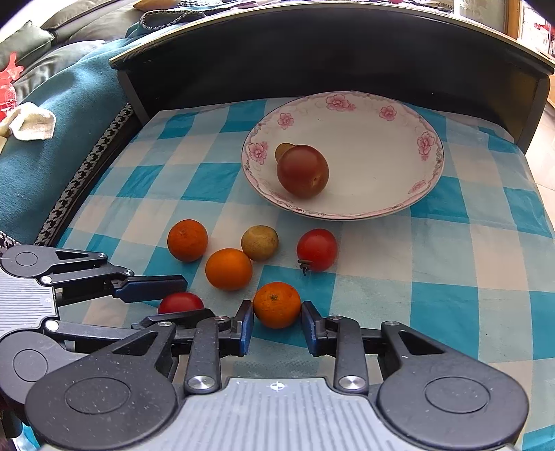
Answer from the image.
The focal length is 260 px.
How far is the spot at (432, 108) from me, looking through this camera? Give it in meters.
Estimated at 0.249 meters.
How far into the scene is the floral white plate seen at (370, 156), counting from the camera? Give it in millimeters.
The camera is 225 millimeters from the floral white plate seen at (370, 156).
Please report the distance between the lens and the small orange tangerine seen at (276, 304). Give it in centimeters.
Its depth is about 13.6 centimeters.
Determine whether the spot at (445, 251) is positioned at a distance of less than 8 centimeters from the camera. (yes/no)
no
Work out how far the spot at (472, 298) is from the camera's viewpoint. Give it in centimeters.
Maybe 14.4 centimeters.
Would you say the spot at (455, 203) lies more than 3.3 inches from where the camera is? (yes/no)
yes
